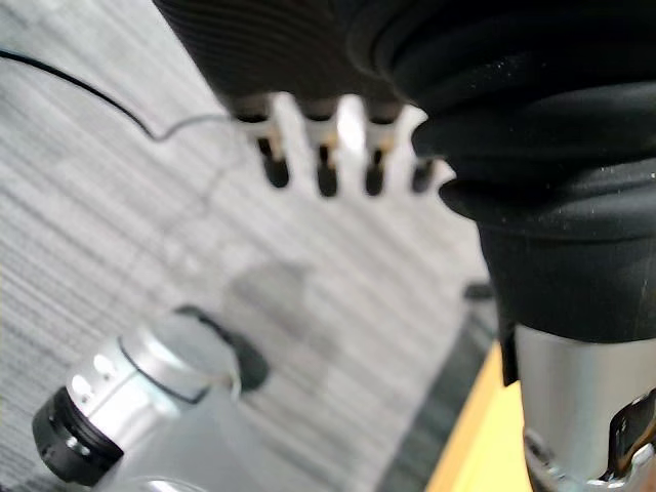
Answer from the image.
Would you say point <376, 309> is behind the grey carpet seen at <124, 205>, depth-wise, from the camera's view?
yes

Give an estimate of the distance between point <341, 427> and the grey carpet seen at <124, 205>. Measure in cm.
54.5 cm or so.

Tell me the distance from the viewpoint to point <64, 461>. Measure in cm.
Point <64, 461> sits about 19.9 cm away.

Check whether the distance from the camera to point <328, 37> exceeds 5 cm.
yes

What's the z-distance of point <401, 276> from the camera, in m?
About 0.686 m from the camera.

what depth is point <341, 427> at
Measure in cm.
Approximately 58.6 cm.

